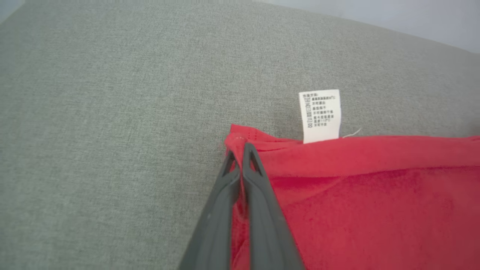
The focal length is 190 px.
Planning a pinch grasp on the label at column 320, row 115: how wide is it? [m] 0.024
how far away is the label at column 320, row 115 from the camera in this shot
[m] 0.112
